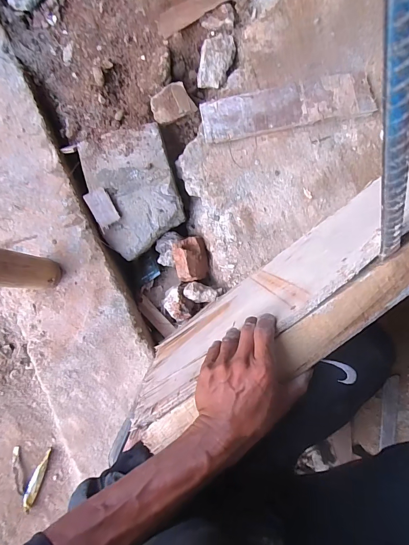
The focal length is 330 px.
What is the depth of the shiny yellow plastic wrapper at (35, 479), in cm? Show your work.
Opposite edges: (50, 447), (24, 510)
True size ≈ 14.5 cm
Size in pixels = √((50 − 24)² + (510 − 447)²) = 68 px
Depth = focal length × true size ÷ size in pixels = 330 × 14.5 ÷ 68 = 70.4 cm
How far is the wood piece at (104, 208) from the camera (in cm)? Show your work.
Opposite edges: (93, 190), (112, 224)
True size ≈ 8.8 cm
Size in pixels = √((112 − 93)² + (224 − 190)²) = 39 px
Depth = focal length × true size ÷ size in pixels = 330 × 8.8 ÷ 39 = 74.5 cm
